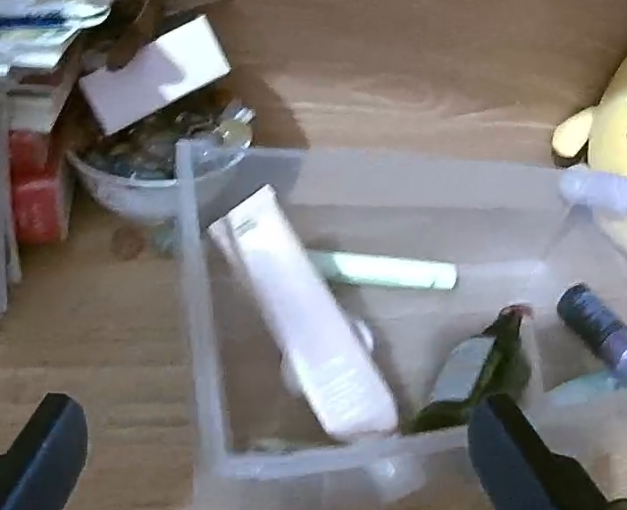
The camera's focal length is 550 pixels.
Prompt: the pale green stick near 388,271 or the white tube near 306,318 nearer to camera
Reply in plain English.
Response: The nearer to the camera, of the pale green stick near 388,271 and the white tube near 306,318, is the white tube.

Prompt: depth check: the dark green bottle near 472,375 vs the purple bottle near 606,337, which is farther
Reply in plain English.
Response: Ranking the dark green bottle near 472,375 and the purple bottle near 606,337 by depth, the farther comes out as the purple bottle.

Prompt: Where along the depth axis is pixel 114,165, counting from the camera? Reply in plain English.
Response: The image puts pixel 114,165 at a depth of 26.7 cm.

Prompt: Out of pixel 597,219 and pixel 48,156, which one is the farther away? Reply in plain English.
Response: In this photo, of pixel 597,219 and pixel 48,156, the more distant one is pixel 597,219.

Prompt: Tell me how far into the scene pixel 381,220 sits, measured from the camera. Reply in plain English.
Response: As far as I can tell, pixel 381,220 is 30.8 cm from the camera.

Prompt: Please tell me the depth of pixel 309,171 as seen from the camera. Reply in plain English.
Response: From where the picture was taken, pixel 309,171 is about 27.2 cm away.

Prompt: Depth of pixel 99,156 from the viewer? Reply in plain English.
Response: Pixel 99,156 appears at a camera distance of 27.0 cm.

